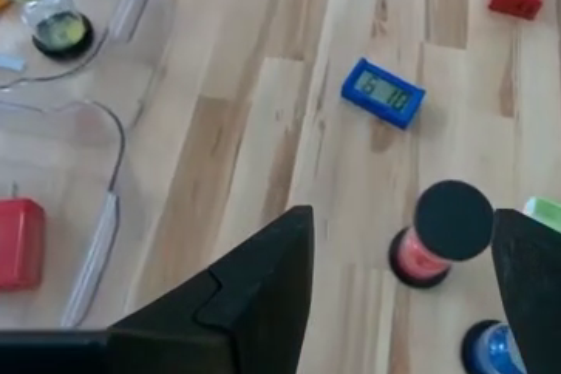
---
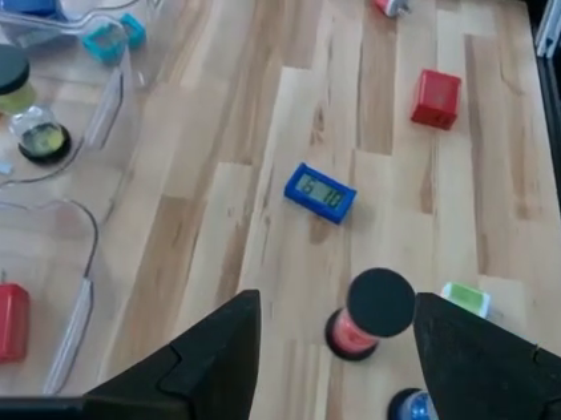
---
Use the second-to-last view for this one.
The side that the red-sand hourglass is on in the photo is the right.
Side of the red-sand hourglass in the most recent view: right.
